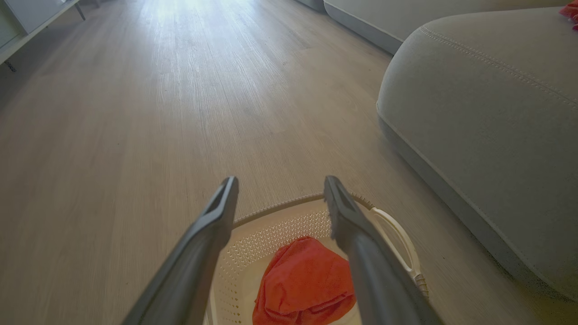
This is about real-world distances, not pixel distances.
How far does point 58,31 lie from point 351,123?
2.30 metres

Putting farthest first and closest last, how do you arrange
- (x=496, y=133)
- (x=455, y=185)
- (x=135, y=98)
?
(x=135, y=98), (x=455, y=185), (x=496, y=133)

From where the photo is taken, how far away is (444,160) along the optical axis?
1.484 feet

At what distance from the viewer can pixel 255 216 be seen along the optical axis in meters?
0.37

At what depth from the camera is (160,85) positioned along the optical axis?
0.98 m

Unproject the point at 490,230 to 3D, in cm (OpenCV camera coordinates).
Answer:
(37.9, 14.0, 39.5)

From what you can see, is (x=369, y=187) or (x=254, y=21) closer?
(x=369, y=187)

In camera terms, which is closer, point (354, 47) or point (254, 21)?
point (354, 47)

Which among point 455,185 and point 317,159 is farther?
point 317,159

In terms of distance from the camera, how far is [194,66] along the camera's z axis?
1.09m

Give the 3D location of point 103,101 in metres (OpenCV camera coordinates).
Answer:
(-0.774, -0.227, 0.908)

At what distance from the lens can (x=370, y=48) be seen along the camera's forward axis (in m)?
1.18

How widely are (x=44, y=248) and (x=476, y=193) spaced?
0.96 m

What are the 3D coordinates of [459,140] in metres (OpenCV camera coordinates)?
(0.327, -0.029, 0.410)

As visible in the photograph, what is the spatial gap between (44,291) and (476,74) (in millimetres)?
950

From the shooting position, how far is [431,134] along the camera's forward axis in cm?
46.6

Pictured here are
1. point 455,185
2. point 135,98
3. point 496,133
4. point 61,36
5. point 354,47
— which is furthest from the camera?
point 61,36

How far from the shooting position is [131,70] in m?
1.09

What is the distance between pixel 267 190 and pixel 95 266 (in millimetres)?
419

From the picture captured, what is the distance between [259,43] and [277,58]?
0.23 metres

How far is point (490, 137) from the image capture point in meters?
0.36

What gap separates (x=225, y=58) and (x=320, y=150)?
0.79 meters

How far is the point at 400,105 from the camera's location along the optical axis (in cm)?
53.0
